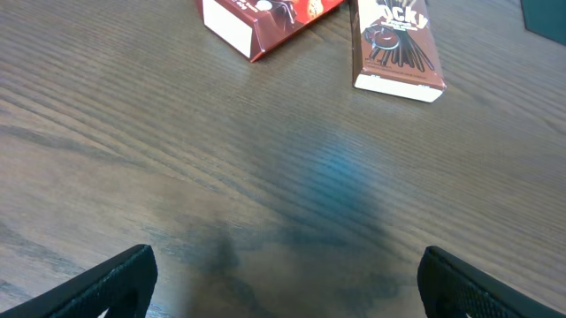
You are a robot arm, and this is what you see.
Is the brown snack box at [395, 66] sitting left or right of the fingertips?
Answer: Right!
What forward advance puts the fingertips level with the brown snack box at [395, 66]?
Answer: Still 7.1 in.
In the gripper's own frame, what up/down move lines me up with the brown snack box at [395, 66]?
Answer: It's 1.4 in up in the gripper's frame.
